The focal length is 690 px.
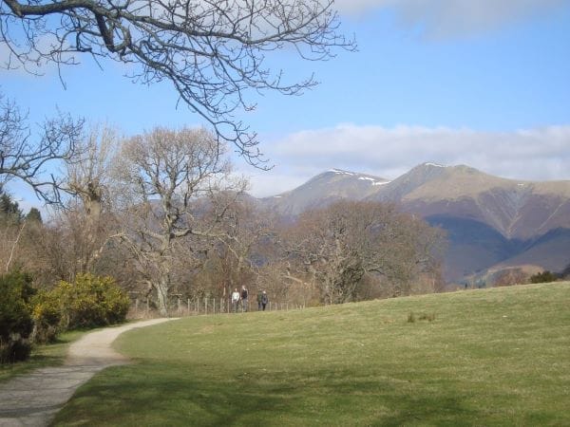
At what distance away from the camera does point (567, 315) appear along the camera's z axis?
20203 mm

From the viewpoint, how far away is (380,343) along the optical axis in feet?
63.9

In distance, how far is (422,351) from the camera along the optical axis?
16.9 metres

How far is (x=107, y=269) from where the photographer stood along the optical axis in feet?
151

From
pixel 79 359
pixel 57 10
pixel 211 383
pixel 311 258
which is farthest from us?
pixel 311 258

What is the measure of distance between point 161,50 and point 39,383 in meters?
8.10

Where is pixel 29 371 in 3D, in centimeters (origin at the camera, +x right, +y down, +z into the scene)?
(-548, 340, 1479)

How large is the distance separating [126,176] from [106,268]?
24.4 ft

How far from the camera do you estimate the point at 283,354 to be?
63.0ft

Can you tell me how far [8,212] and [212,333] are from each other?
56.1 feet

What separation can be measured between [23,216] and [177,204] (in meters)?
10.8

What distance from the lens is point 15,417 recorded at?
31.9 feet

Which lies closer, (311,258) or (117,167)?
(117,167)

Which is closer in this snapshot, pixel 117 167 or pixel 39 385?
pixel 39 385

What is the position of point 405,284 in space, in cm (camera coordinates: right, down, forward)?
(1127, 663, 6450)

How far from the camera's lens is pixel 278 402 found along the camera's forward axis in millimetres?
10281

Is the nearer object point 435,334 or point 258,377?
point 258,377

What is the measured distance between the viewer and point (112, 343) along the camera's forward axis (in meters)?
24.0

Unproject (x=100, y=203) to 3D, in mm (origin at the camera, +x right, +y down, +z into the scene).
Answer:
(-10658, -575, 39688)

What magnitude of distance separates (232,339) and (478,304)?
9299 millimetres

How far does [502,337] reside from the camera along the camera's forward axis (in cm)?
1783

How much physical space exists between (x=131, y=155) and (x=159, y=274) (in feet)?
29.4

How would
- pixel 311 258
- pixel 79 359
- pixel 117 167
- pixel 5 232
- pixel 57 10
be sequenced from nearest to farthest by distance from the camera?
pixel 57 10 < pixel 79 359 < pixel 5 232 < pixel 117 167 < pixel 311 258
